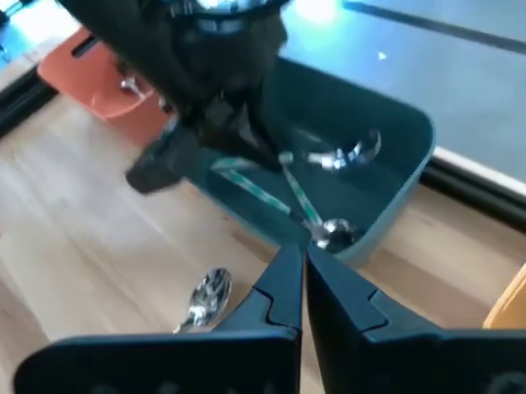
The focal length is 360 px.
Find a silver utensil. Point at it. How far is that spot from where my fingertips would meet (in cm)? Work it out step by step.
Where the fingertips would meet: pixel (311, 257), depth ~ 10.9 cm
Silver utensil: pixel (336, 160), depth ~ 34.1 cm
Forward = object depth - fingertip depth = 34.1 - 10.9 = 23.2 cm
Right of the fingertips ~ 4.7 cm
Down from the fingertips ~ -5.4 cm
Straight-line distance = sqrt(forward**2 + right**2 + down**2) = sqrt(23.2**2 + 4.7**2 + (-5.4)**2) = 24.3 cm
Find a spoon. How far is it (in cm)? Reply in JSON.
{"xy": [212, 291], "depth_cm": 28.7}
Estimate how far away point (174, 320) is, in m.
0.303
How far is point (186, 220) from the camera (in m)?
0.354
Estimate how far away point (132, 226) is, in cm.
36.7
